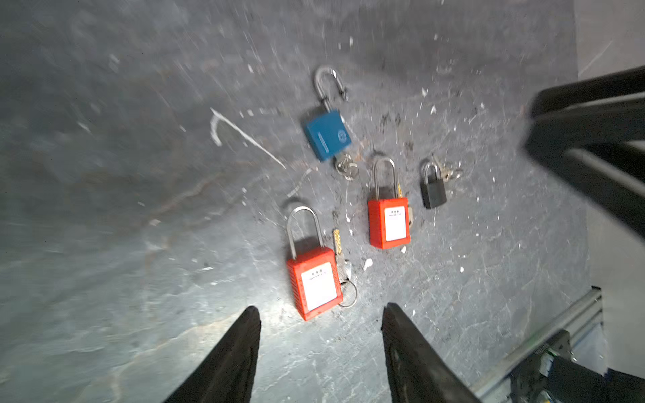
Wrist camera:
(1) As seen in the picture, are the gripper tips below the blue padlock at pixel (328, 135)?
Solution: yes
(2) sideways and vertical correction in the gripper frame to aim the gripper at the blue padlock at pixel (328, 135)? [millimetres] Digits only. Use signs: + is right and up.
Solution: (8, 38)
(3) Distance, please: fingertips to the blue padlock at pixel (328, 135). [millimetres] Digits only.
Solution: 146
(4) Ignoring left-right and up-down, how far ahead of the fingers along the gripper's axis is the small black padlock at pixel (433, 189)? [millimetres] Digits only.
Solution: 179
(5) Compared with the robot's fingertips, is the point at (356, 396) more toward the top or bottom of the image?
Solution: bottom
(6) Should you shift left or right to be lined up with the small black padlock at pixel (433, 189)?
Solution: right
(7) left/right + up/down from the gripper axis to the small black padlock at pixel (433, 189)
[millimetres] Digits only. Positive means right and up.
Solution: (136, -32)
